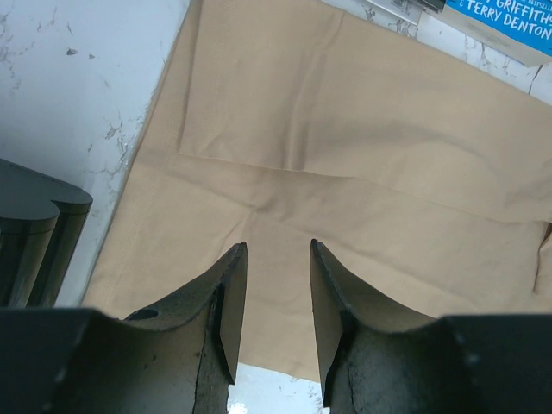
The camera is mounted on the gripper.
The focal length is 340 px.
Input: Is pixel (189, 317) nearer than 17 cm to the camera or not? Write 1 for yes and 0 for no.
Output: 1
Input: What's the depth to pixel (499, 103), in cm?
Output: The distance between the lens and pixel (499, 103) is 34.0 cm.
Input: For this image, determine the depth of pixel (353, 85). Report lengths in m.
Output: From the viewpoint of this photo, pixel (353, 85) is 0.310 m away.
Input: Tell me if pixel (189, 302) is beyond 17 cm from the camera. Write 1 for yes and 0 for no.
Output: 0
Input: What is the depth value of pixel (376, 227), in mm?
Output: Pixel (376, 227) lies at roughly 337 mm from the camera.
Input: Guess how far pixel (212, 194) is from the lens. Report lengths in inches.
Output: From the viewpoint of this photo, pixel (212, 194) is 12.0 in away.
